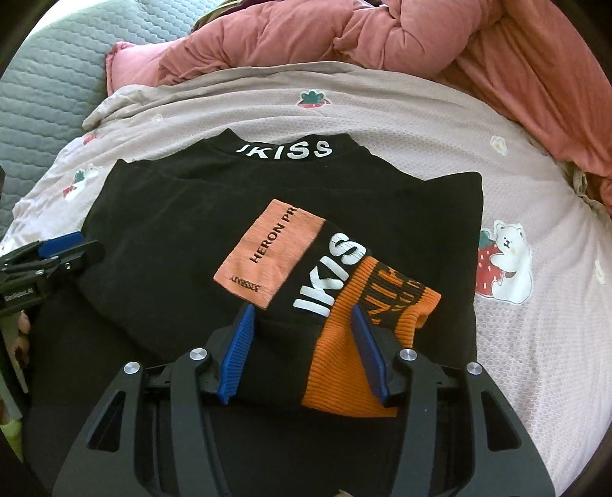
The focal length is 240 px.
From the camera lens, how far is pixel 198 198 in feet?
0.576

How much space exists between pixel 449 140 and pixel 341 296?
249 millimetres

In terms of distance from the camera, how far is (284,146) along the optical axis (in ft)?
0.696

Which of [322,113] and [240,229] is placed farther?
[322,113]

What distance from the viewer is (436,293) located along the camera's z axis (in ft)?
0.353

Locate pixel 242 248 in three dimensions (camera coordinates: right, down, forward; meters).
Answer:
(-0.038, -0.002, 0.141)

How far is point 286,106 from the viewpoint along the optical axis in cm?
27.4

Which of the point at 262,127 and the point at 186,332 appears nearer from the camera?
the point at 186,332

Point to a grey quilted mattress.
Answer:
(50, 77)

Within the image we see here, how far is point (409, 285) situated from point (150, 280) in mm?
155

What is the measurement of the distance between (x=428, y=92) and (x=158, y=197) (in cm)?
40.9

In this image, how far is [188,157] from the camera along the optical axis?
0.220m

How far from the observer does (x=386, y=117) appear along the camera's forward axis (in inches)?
10.02

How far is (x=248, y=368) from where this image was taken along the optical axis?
9.8 centimetres

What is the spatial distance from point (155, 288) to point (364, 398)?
131 mm

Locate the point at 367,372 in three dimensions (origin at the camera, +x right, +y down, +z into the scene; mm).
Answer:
(24, 47, 80)

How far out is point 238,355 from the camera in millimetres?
84

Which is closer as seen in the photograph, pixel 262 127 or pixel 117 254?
pixel 117 254
